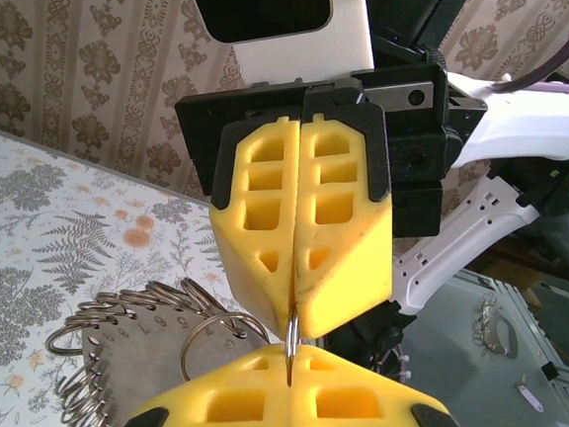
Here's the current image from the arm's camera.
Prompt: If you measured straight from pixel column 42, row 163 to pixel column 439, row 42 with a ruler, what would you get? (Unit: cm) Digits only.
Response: 64.8

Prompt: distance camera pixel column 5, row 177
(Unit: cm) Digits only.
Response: 58.3

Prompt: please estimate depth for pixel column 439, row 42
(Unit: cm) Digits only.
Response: 21.7

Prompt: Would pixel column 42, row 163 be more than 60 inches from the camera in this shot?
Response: nope

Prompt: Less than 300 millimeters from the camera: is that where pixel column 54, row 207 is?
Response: nope

